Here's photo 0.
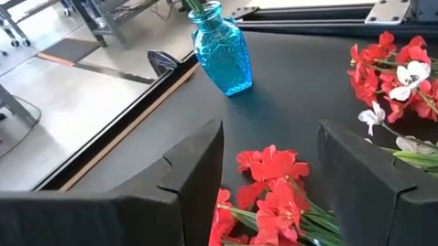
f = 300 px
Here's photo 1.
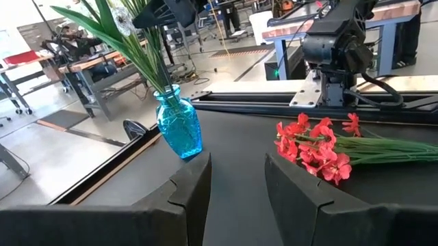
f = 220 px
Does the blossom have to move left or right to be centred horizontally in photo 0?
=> left
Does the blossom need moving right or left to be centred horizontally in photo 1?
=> right
